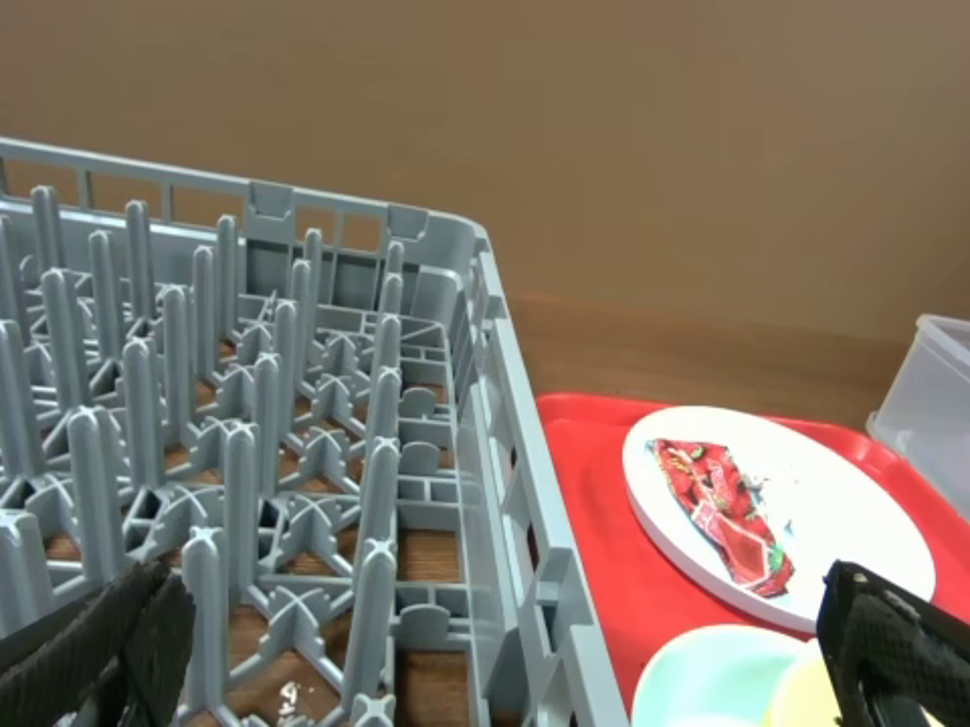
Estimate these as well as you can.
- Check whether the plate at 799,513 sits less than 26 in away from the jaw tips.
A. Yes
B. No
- A
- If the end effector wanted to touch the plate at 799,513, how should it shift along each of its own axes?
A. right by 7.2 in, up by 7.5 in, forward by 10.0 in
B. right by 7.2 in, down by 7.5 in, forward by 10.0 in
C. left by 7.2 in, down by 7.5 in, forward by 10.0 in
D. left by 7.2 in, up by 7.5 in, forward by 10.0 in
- B
